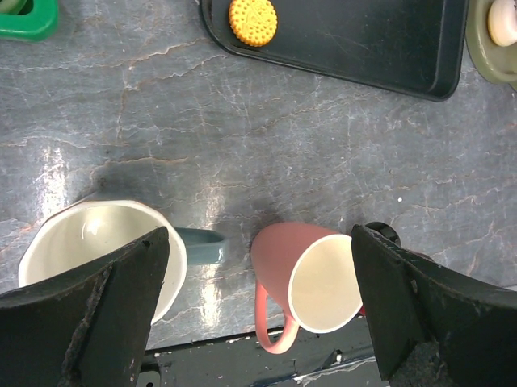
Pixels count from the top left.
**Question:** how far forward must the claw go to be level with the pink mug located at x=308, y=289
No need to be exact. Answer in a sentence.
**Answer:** The pink mug located at x=308, y=289 lies ahead of the gripper tips, along the gripper axis, by 4 centimeters.

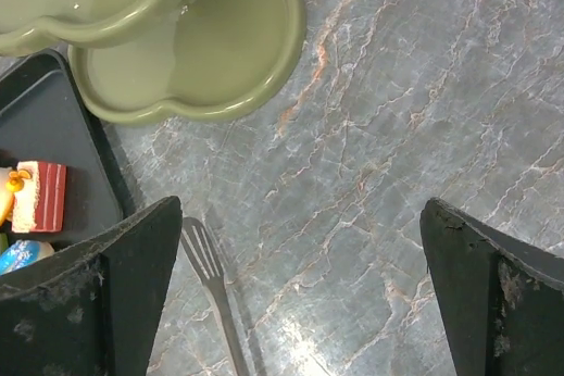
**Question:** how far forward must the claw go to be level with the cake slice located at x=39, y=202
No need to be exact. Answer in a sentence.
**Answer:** The cake slice located at x=39, y=202 lies ahead of the gripper tips, along the gripper axis, by 14 centimeters.

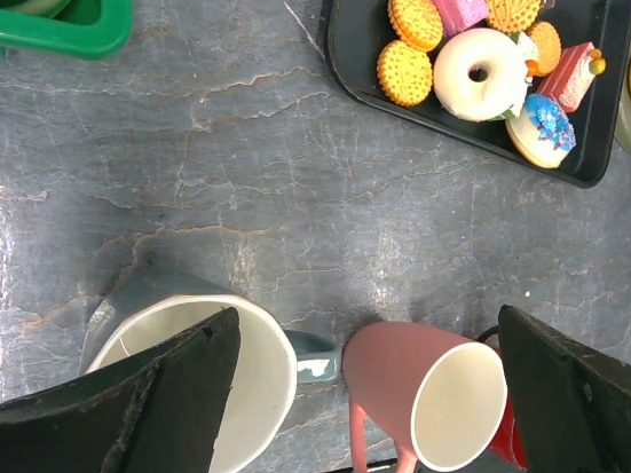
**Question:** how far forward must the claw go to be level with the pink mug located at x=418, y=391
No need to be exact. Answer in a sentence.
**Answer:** The pink mug located at x=418, y=391 lies ahead of the gripper tips, along the gripper axis, by 3 centimeters.

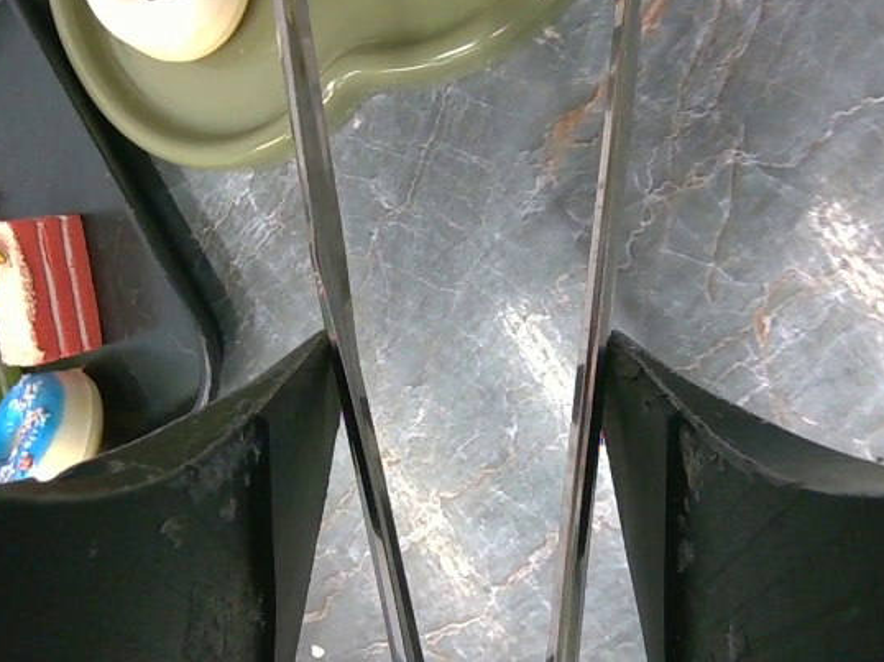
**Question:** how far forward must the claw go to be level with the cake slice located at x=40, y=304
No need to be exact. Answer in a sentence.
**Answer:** The cake slice located at x=40, y=304 lies ahead of the gripper tips, along the gripper axis, by 9 centimeters.

